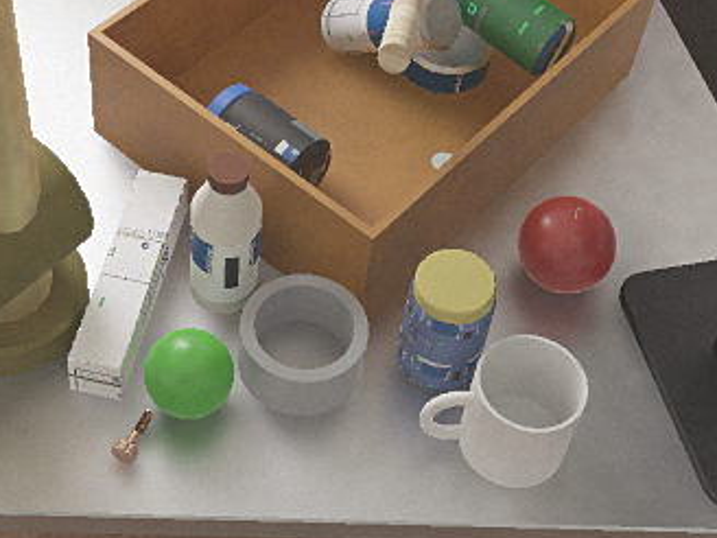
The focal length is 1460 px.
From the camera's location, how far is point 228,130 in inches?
43.99

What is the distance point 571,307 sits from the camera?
3.934 feet

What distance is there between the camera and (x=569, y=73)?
1.214m

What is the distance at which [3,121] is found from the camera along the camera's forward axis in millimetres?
938

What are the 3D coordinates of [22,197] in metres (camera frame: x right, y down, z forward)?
(-0.231, -0.049, 1.005)

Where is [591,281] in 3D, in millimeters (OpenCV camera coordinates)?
(185, 9, 1168)

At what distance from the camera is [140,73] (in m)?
1.147

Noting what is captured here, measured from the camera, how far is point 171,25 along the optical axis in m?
1.245

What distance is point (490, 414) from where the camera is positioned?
3.409ft

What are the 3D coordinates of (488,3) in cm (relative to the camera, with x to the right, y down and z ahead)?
(11.3, -23.0, 125.7)

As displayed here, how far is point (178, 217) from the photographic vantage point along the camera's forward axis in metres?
1.182

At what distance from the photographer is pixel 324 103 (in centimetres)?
130.2
